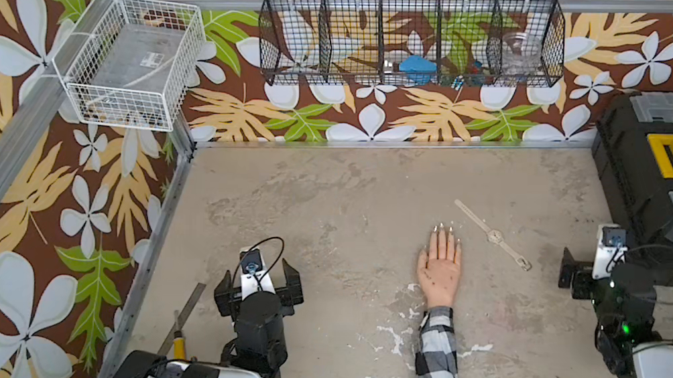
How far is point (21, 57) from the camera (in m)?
0.714
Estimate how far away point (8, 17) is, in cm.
69.3
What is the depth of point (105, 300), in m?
0.933
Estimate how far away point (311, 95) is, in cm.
115.6
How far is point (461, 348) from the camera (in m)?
0.907
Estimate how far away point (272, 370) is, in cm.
71.7
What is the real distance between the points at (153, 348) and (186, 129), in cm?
55.0
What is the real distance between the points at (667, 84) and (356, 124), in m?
0.734
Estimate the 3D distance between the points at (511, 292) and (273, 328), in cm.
48.8
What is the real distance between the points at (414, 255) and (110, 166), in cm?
61.8
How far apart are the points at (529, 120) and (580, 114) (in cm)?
12.1
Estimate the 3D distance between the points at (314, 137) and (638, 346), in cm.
88.6
